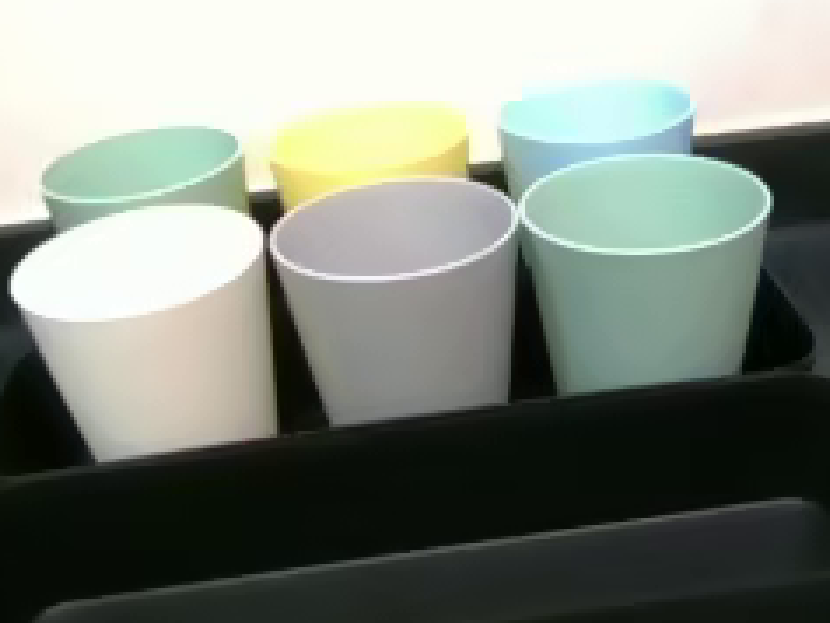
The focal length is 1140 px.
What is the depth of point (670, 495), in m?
0.346
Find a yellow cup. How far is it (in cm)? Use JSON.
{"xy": [348, 148], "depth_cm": 43.0}
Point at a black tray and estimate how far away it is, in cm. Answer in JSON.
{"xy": [548, 547], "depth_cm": 34.3}
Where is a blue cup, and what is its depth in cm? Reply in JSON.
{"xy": [548, 138], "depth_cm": 40.0}
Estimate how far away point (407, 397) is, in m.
0.351
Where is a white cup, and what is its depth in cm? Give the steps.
Pixel: (152, 376)
Opposite edges: (41, 348), (269, 312)
Apparent span = √((269 − 41)² + (348 − 312)²) = 231 px
Real span ≈ 6.7 cm
Distance = focal length × real span ÷ apparent span = 1140 × 6.7 ÷ 231 = 33.1 cm
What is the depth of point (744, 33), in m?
0.481
